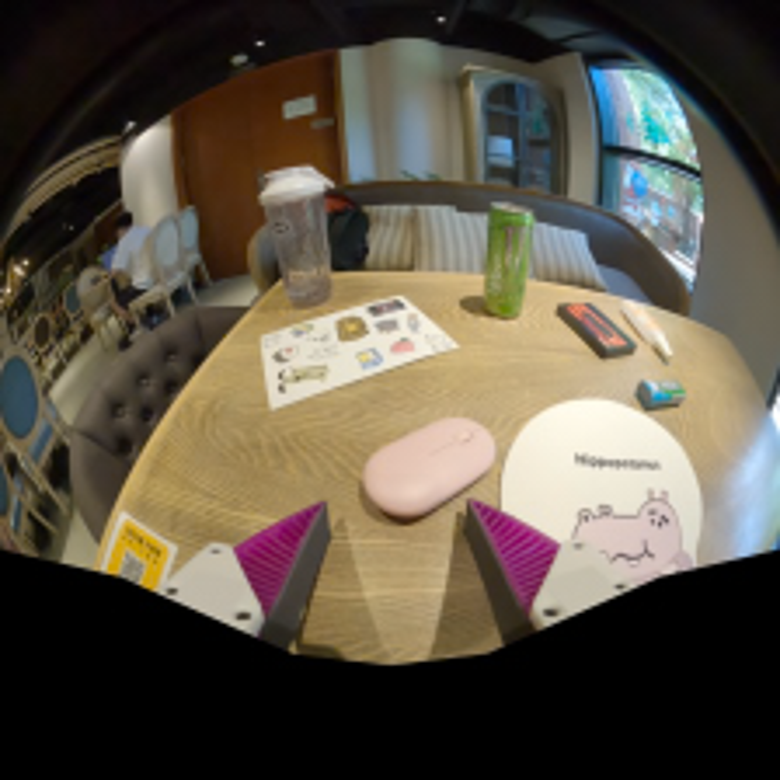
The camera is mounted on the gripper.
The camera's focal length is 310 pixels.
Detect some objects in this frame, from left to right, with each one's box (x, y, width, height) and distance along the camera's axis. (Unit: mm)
- white sticker sheet: [261, 296, 199, 115], 345 mm
- clear plastic tumbler: [261, 167, 73, 139], 323 mm
- black backpack: [327, 209, 42, 63], 1132 mm
- pink computer mouse: [362, 418, 132, 101], 201 mm
- striped cushion: [362, 205, 94, 67], 1202 mm
- striped cushion: [414, 205, 74, 67], 1051 mm
- green beverage can: [484, 202, 52, 115], 302 mm
- striped cushion: [533, 223, 73, 69], 969 mm
- black red rectangular box: [557, 303, 80, 56], 351 mm

